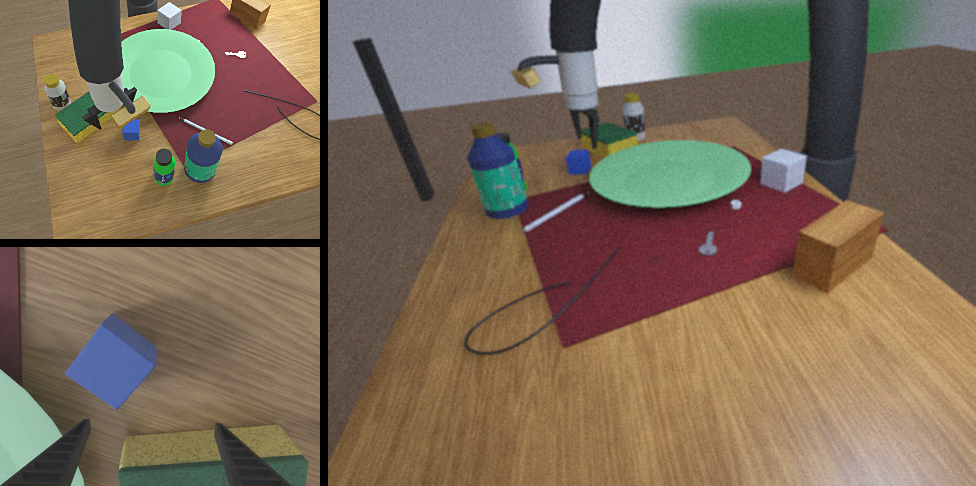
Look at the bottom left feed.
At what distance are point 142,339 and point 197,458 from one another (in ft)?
0.259

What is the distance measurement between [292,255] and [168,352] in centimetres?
8.8

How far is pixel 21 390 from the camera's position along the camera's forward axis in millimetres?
148

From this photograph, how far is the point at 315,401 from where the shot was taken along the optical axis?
18.2 cm

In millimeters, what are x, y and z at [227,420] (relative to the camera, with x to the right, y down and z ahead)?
(47, 38, 186)

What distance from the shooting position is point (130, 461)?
162 mm

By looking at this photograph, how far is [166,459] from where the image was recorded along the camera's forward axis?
16.1 centimetres

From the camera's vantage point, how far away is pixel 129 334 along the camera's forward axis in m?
0.147

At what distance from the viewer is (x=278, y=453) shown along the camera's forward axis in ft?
0.521

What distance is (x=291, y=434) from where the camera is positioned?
0.627 feet

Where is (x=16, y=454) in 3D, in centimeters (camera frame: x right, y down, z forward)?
(-10.2, 6.3, 18.4)

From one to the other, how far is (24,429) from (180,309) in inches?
4.93

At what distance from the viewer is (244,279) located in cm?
15.4

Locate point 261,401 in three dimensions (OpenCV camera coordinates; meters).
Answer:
(0.068, 0.024, 0.181)

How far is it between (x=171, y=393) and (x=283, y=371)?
2.90 inches

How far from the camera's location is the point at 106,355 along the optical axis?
13.2cm
